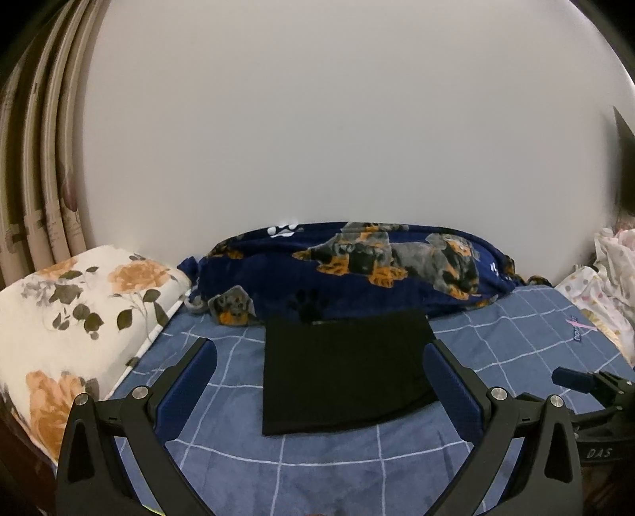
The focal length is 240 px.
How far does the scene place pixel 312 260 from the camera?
0.502 m

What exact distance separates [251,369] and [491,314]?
21.17 inches

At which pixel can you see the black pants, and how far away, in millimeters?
(341, 369), 348 millimeters

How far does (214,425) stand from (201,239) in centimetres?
49.6

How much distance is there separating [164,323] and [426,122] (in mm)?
802

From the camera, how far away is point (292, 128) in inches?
20.47

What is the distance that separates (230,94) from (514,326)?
0.893 metres

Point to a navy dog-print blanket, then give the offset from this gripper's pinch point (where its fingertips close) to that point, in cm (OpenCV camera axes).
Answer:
[357,266], offset (7.8, -3.9, 35.4)

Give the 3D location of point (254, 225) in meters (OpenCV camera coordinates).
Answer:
(-0.164, -0.111, 0.607)

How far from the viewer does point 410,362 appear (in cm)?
34.0

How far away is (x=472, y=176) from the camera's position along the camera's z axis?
21.67 inches

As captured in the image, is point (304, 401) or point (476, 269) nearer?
point (304, 401)

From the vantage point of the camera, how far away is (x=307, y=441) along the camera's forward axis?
0.259 m

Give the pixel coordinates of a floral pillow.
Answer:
(72,318)

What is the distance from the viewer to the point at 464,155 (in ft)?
1.742

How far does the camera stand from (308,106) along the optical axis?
49.9 cm

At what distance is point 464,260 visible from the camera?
0.483 m

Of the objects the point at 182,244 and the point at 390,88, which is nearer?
the point at 390,88

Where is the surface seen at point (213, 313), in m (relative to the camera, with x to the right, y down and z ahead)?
(-0.228, 0.097, 0.492)

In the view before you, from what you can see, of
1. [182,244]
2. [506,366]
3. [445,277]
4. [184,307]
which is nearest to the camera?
[506,366]

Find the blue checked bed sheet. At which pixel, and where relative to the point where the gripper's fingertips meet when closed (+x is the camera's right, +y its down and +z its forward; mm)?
(318, 468), offset (0, 206, 91)
